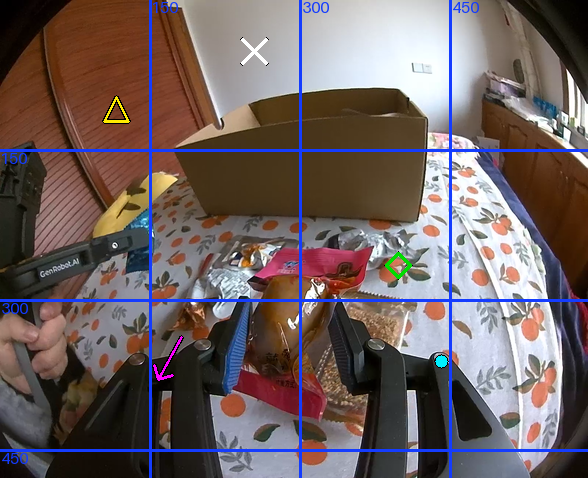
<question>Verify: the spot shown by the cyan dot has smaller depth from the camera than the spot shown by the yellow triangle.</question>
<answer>Yes.</answer>
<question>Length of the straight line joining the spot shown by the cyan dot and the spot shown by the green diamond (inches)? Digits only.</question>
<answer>5.9</answer>
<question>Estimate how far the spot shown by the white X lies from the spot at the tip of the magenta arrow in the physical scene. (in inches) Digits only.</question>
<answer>86.7</answer>
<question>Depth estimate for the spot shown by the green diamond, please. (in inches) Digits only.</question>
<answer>7.8</answer>
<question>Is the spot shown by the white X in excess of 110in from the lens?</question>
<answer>No.</answer>
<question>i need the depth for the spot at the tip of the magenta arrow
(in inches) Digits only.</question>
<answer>2.4</answer>
